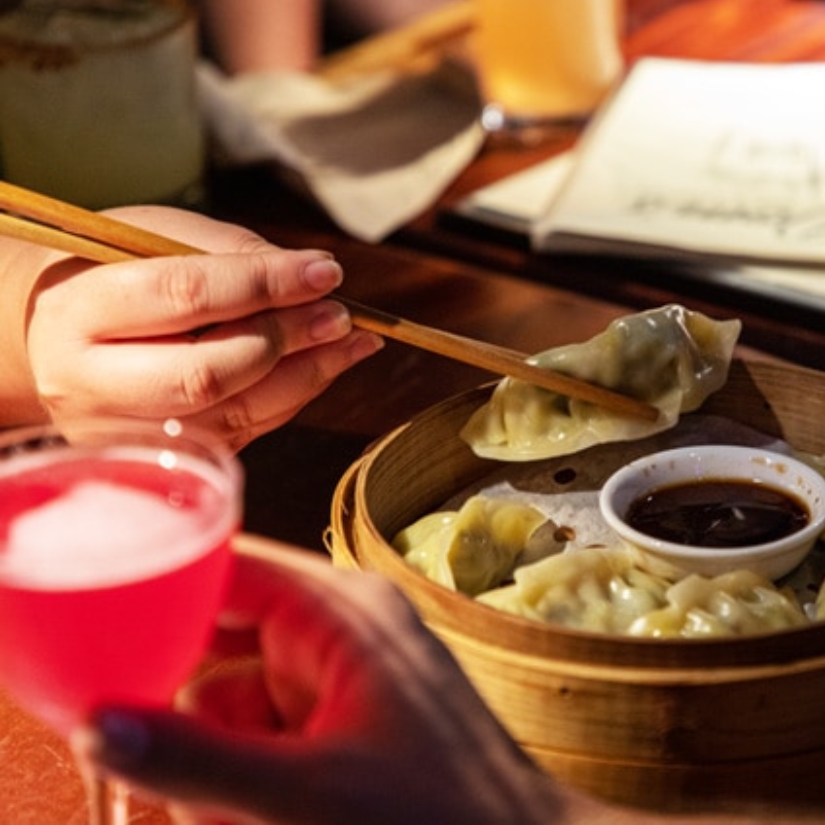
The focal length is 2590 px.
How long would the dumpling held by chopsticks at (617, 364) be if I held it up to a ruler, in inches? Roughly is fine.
4 in
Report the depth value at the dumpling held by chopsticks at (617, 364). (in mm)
798 mm
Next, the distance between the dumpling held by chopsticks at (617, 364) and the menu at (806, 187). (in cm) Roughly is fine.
34 cm
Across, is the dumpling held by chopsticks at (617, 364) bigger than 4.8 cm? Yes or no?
No
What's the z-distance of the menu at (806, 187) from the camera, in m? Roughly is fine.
1.12 m
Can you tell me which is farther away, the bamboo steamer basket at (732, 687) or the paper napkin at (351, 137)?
The paper napkin
